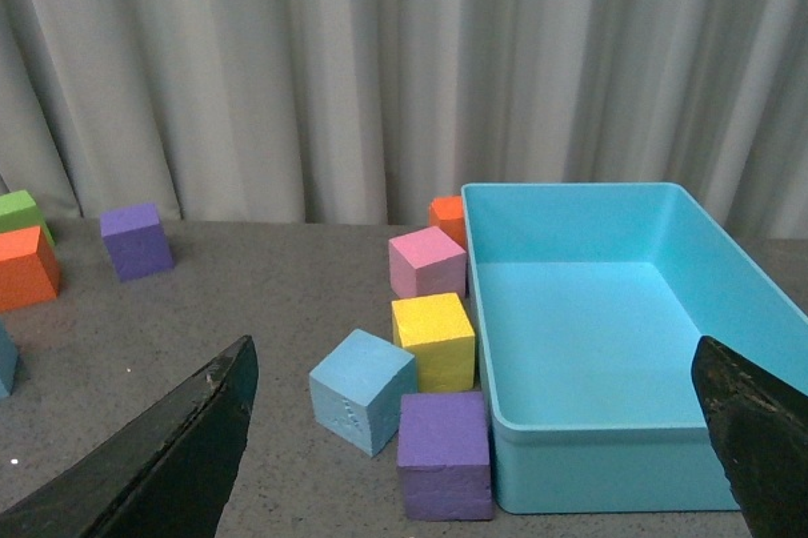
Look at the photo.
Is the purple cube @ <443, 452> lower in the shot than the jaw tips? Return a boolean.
true

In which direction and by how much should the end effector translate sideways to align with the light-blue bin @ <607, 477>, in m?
right 0.110 m

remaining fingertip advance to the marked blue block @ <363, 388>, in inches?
approx. 8.1 in

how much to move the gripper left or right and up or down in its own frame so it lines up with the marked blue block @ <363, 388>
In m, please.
left 0.051 m, then down 0.227 m

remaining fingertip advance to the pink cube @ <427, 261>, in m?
approx. 0.363 m

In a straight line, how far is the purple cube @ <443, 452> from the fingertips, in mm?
approx. 267 mm

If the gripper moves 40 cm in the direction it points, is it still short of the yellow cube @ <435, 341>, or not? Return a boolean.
false

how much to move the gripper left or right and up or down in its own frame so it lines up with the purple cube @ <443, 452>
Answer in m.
right 0.006 m, then down 0.223 m

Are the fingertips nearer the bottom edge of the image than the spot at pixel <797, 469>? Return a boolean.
false

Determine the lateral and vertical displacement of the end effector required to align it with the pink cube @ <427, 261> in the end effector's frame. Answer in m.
left 0.003 m, then down 0.219 m

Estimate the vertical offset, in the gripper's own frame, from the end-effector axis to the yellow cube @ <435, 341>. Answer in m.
down 0.222 m

